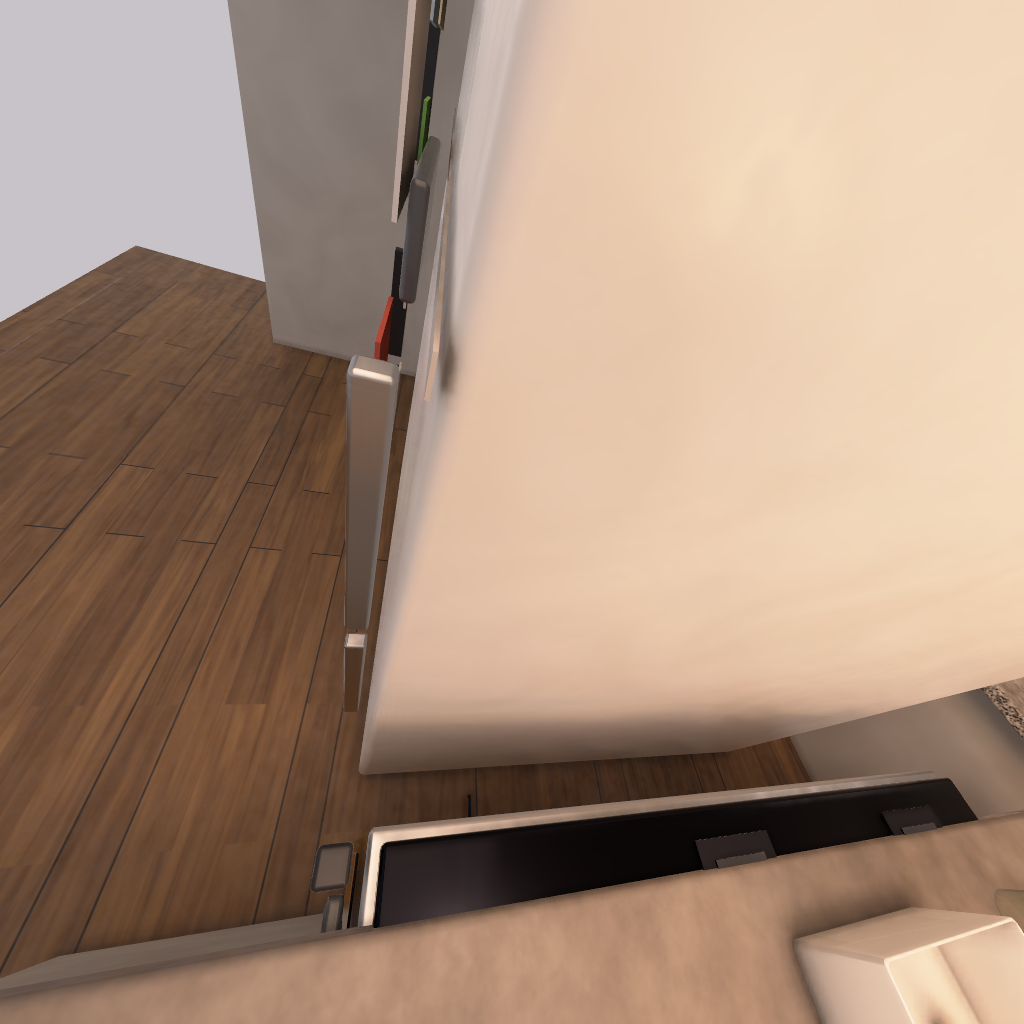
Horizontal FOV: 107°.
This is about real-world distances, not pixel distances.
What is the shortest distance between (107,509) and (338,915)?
1911 millimetres

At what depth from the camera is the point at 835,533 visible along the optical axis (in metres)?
0.370

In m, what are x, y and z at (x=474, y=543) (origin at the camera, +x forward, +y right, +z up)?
(0.329, -0.033, -0.027)

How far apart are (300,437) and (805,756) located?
324.8cm

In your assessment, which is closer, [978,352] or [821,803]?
[978,352]

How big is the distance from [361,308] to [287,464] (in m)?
1.276

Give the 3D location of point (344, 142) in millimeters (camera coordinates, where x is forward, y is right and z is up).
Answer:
(1993, -884, 1950)

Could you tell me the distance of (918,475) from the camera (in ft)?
1.023

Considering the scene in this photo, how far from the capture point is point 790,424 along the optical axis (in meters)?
0.257

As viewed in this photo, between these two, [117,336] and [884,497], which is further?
[117,336]

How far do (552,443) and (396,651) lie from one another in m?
0.386

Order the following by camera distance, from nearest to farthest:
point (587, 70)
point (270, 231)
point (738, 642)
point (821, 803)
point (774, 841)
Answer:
1. point (587, 70)
2. point (738, 642)
3. point (774, 841)
4. point (821, 803)
5. point (270, 231)

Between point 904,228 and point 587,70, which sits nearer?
point 587,70

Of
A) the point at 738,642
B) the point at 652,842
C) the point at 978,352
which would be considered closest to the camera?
the point at 978,352

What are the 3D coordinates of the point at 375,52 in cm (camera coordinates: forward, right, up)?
(177.6, -64.2, 216.0)

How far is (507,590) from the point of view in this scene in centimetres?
39.9

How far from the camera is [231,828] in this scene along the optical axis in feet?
3.806

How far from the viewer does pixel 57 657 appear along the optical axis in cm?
128.1

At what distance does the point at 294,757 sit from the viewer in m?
1.313

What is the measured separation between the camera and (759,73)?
131 mm

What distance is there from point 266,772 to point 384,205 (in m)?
2.823

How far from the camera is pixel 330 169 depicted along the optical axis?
2.067 m

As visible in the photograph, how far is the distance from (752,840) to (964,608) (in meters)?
0.571
